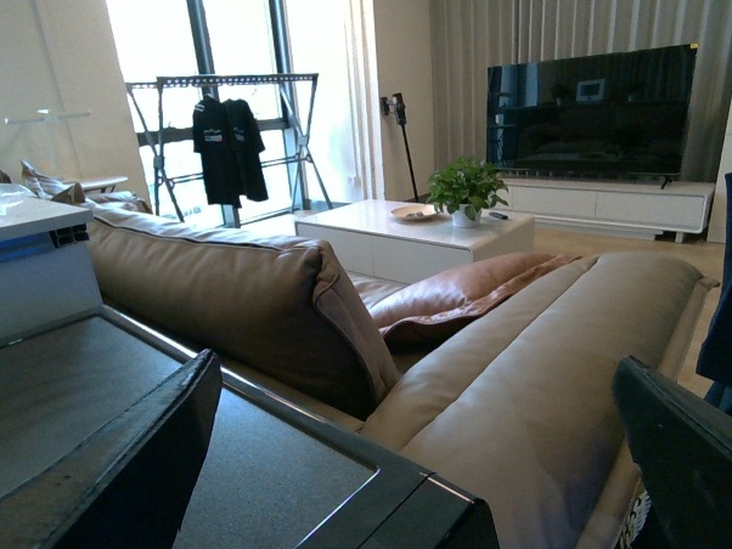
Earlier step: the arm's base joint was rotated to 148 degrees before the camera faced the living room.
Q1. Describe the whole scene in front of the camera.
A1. This is a bright living room seen from behind a leather sofa, with dark gripper fingers at the lower edges of the view. Beyond the sofa are a low table with a potted plant and a large TV on a long, low cabinet. Dark shirts hang on a folding rack by the tall windows.

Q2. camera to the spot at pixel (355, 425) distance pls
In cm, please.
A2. ~59.2 centimeters

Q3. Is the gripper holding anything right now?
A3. No, the gripper's fingers are apart with nothing held between them.

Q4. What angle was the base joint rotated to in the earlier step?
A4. The base joint was rotated to 148 degrees.

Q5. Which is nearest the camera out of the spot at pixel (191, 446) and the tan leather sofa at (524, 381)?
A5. the spot at pixel (191, 446)

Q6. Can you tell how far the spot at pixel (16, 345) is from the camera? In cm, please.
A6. ~50.3 centimeters

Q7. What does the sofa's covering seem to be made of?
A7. It looks like leather or a leather-like material.

